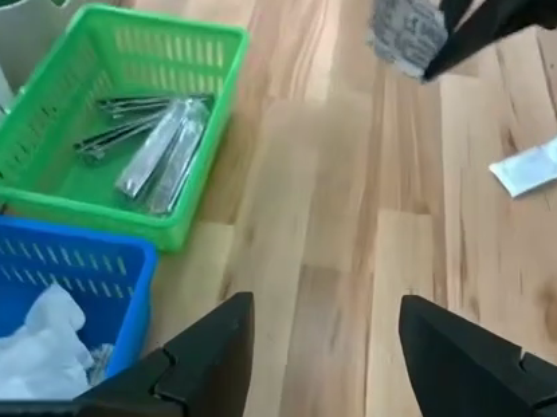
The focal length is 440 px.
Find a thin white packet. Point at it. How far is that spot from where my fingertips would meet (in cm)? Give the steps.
Where the fingertips would meet: pixel (330, 321), depth ≈ 11.0 cm
Thin white packet: pixel (545, 162), depth ≈ 30.9 cm
Forward = object depth - fingertip depth = 30.9 - 11.0 = 19.9 cm
Right of the fingertips ≈ 17.3 cm
Down from the fingertips ≈ -7.8 cm
Total distance = √(forward² + right² + down²) = √(19.9² + 17.3² + (-7.8)²) = 27.5 cm
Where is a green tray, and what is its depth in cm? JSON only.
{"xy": [128, 52], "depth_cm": 29.9}
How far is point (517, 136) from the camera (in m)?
0.324
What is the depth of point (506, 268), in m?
0.267
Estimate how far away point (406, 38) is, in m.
0.174
